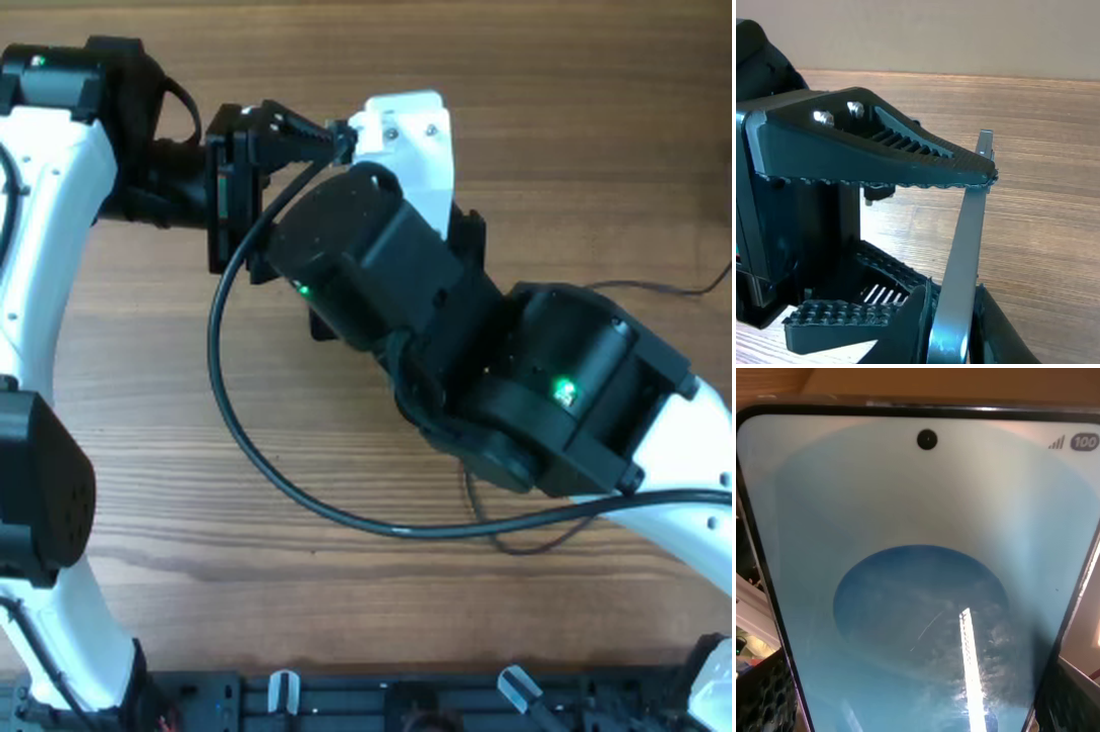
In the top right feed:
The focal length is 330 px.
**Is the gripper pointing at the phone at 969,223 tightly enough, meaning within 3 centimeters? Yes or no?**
yes

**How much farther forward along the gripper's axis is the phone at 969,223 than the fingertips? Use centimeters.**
1.4 centimeters

